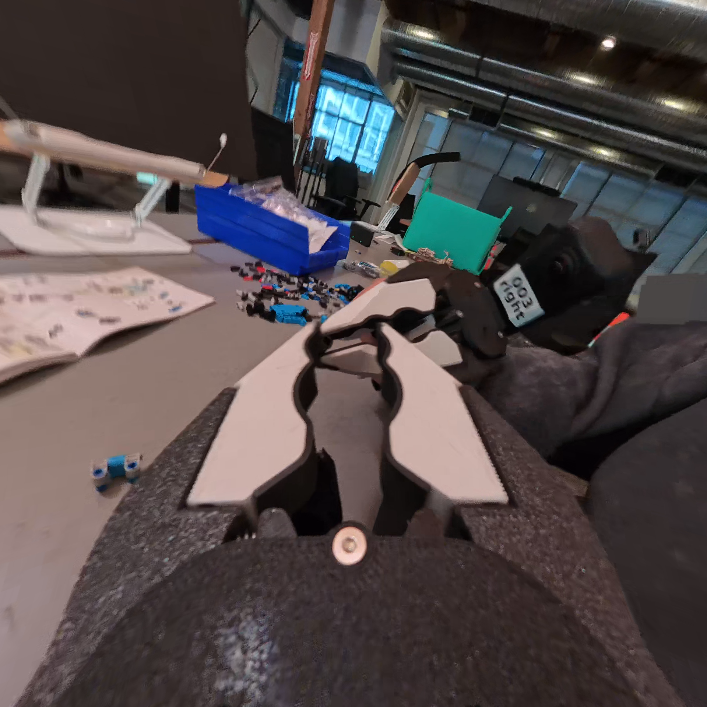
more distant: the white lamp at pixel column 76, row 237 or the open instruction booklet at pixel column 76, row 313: the white lamp
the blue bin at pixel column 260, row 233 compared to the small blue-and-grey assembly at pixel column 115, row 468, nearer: the small blue-and-grey assembly
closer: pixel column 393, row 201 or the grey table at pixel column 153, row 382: the grey table at pixel column 153, row 382
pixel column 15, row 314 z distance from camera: 27 cm
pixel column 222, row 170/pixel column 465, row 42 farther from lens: pixel column 465, row 42
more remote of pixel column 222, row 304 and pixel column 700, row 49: pixel column 700, row 49
